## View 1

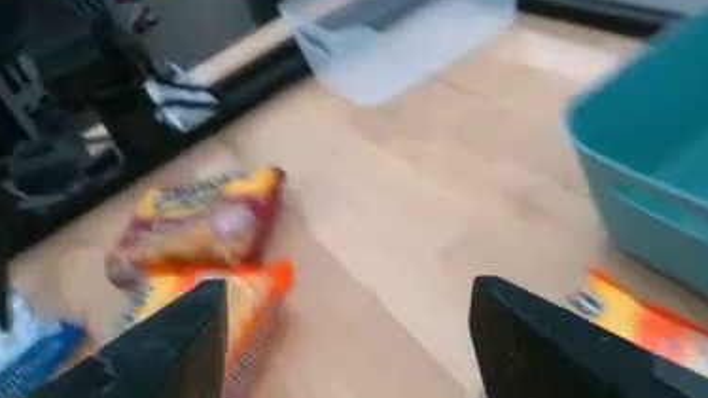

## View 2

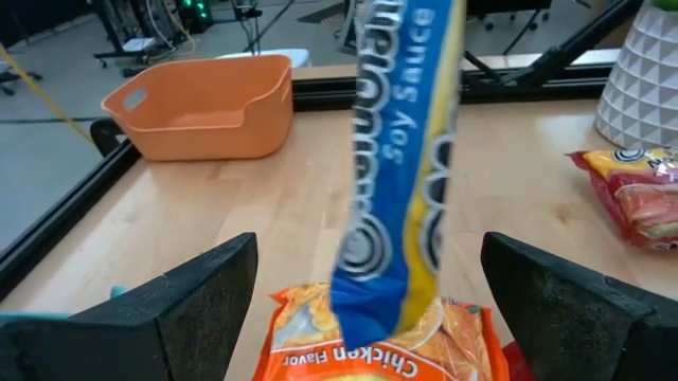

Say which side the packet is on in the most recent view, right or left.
right
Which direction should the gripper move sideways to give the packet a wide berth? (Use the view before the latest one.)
right
